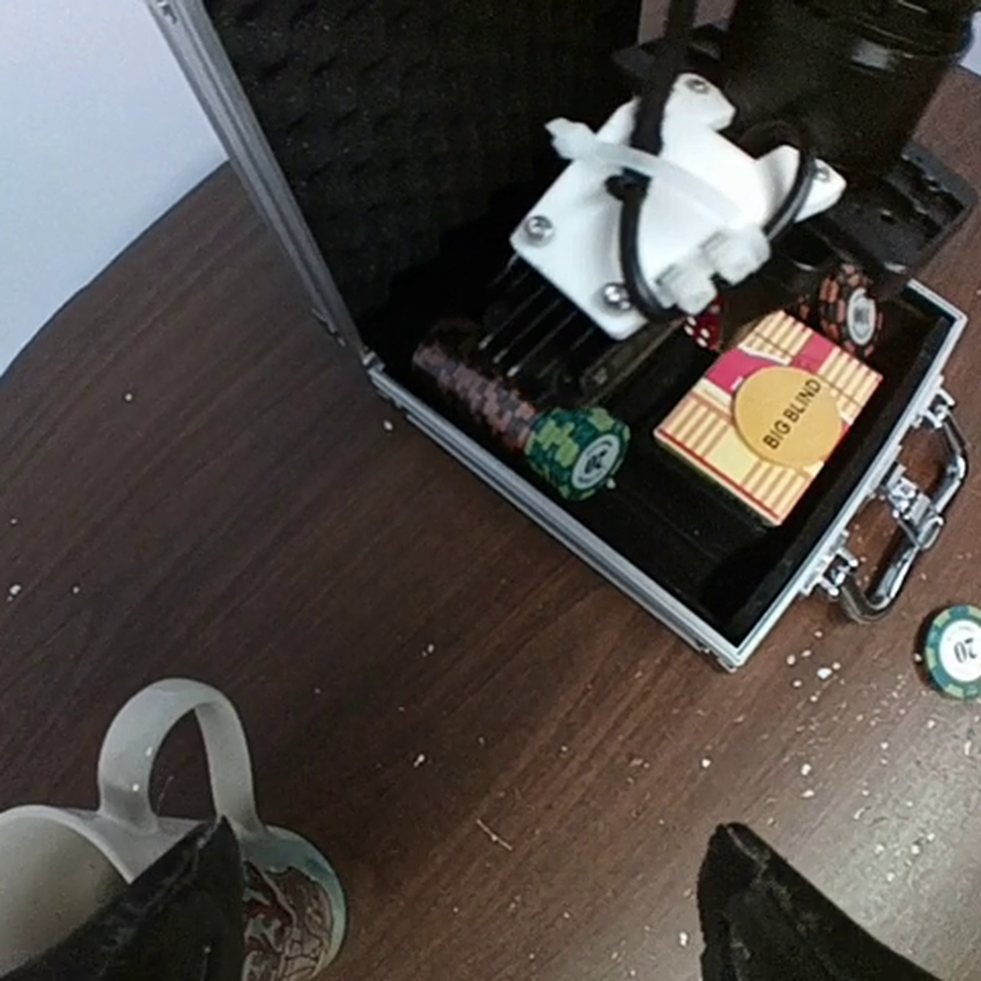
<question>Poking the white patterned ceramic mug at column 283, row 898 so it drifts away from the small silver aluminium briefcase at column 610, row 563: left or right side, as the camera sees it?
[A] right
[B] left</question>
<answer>A</answer>
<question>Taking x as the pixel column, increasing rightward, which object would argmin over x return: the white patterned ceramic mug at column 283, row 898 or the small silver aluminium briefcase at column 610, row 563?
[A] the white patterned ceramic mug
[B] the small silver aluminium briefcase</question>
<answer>A</answer>
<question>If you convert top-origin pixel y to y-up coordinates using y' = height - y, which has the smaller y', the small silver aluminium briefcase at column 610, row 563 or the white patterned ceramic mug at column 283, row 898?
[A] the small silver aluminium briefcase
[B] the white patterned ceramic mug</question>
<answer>B</answer>
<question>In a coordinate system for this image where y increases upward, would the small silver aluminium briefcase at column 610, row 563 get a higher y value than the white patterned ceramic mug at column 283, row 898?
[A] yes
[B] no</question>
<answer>A</answer>
